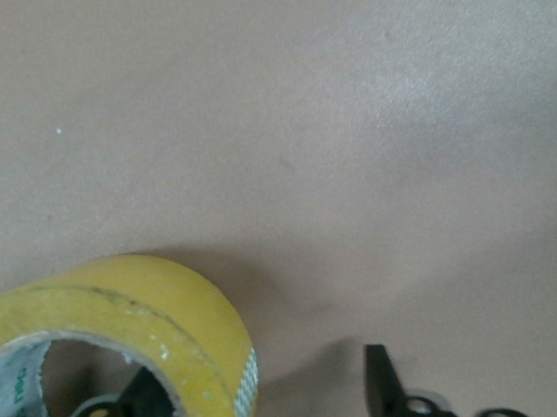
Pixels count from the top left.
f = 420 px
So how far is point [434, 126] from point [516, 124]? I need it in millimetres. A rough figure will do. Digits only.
31
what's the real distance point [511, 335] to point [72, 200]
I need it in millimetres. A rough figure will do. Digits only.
178
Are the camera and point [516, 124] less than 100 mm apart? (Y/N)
N
